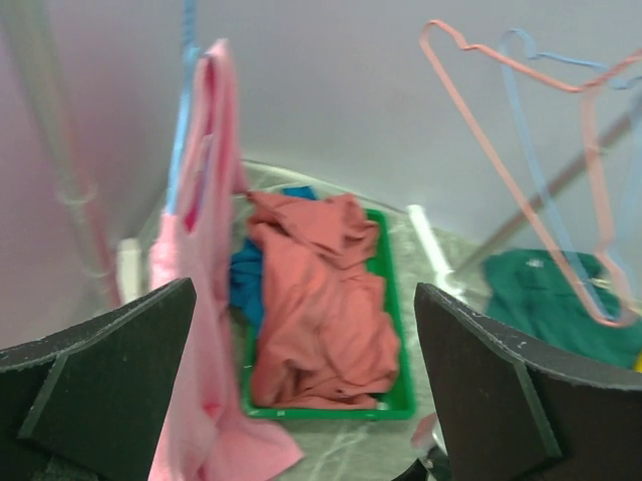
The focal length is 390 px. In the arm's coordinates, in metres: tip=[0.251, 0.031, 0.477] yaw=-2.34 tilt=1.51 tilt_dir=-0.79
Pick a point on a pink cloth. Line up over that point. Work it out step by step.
Pink cloth: at (328, 341)
Where the gripper would land: (226, 455)
Offset right in the picture ≈ 0.123 m
Offset up in the picture ≈ 0.150 m
Picture right, in the arm's axes = (cos(yaw), sin(yaw)) = (cos(-2.34), sin(-2.34)) = (-0.696, -0.718)
Picture up, in the arm's axes = (-sin(yaw), cos(yaw)) = (0.718, -0.696)
Move = offset right × picture right + offset up × picture up = 0.123 × (-0.696, -0.718) + 0.150 × (0.718, -0.696) = (0.022, -0.193) m
Target = tip + move = (0.251, 0.031) + (0.022, -0.193) = (0.273, -0.162) m
Length of the move = √(0.022² + (-0.193)²) = 0.194 m
Lined up before moving (within 0.02 m)? 0.194 ≥ 0.02, so no
